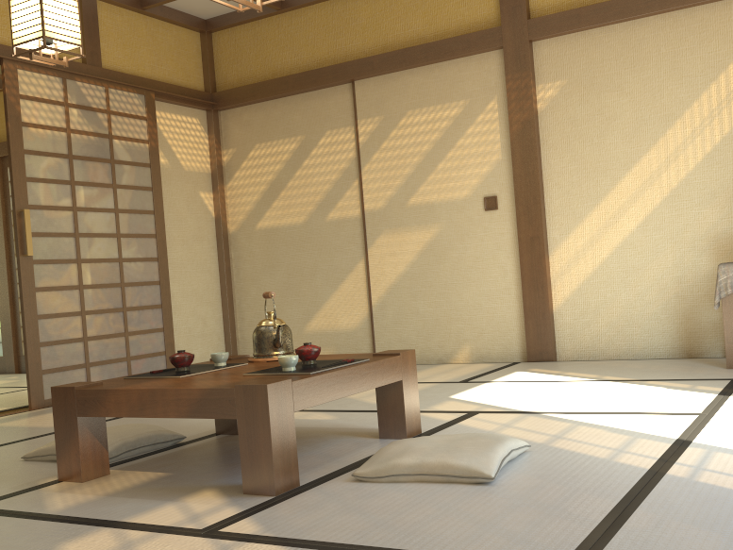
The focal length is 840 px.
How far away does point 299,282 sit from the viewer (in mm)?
6927

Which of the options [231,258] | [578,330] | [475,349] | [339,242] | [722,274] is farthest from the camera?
[231,258]

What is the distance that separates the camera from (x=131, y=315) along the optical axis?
6.21m

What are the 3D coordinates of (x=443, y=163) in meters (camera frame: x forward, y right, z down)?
(6.20, 0.57, -0.82)

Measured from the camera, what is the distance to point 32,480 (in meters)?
3.16

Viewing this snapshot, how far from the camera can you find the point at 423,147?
20.6 feet

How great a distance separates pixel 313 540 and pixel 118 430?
6.03ft

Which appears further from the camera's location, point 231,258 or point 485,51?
point 231,258

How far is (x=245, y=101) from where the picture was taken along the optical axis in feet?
23.0

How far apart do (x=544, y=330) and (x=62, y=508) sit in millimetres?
3793

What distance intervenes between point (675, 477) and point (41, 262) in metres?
4.43

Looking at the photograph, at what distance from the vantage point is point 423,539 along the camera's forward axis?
205 centimetres

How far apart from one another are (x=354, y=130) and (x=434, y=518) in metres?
4.75

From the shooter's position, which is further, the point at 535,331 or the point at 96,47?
the point at 96,47

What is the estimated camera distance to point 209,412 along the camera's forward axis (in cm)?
272

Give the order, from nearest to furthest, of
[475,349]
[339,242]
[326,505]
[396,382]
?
1. [326,505]
2. [396,382]
3. [475,349]
4. [339,242]

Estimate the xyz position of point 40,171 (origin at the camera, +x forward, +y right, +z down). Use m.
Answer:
(5.63, -2.16, -0.69)

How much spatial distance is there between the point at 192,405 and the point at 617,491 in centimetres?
136

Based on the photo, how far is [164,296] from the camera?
650cm

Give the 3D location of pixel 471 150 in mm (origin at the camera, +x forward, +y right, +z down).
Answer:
(6081, 763, -906)

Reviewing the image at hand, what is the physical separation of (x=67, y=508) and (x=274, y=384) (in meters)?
0.77

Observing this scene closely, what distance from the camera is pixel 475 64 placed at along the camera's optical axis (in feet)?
19.8

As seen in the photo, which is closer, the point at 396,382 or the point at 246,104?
the point at 396,382
